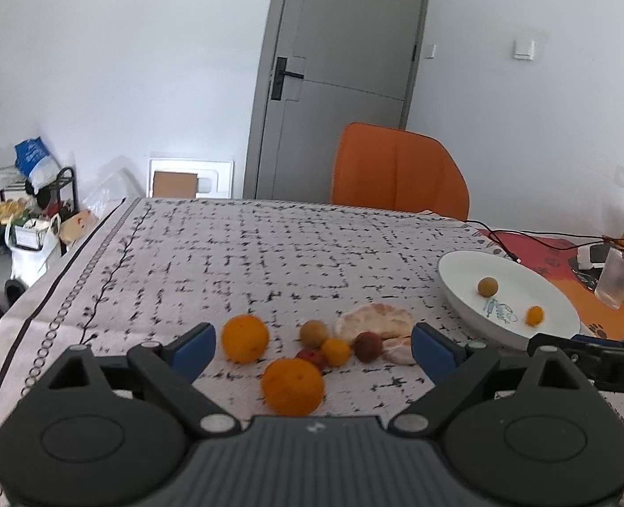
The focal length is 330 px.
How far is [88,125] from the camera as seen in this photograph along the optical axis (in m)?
1.388

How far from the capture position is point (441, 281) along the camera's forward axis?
13.61 inches

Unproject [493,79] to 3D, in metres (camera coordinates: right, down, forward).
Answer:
(0.762, -0.728, 1.089)

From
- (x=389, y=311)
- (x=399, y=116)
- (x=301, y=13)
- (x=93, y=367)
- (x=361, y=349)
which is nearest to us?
(x=93, y=367)

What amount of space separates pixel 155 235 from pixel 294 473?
1.376 ft

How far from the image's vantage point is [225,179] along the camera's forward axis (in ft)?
5.574

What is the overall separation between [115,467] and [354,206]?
816 millimetres

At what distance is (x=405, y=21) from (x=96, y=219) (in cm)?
200.8

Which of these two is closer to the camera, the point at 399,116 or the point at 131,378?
the point at 131,378

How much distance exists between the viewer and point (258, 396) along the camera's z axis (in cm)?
22.0

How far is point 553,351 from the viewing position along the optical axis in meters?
0.078

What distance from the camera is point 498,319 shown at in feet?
1.127

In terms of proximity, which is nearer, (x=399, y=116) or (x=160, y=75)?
(x=160, y=75)

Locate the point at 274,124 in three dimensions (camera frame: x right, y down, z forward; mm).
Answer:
(-201, -676, 1642)

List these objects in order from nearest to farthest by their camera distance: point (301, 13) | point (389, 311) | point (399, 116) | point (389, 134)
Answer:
point (389, 311), point (389, 134), point (301, 13), point (399, 116)

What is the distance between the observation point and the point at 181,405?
64mm

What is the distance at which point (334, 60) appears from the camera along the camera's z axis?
60.86 inches

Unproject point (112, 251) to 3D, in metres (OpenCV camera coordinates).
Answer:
(-0.242, -0.001, 0.350)

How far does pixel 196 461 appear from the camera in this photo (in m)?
0.047

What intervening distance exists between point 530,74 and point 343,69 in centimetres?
99.6

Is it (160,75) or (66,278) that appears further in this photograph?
(160,75)

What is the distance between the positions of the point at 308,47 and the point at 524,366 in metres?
1.790

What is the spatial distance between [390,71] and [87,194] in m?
1.871
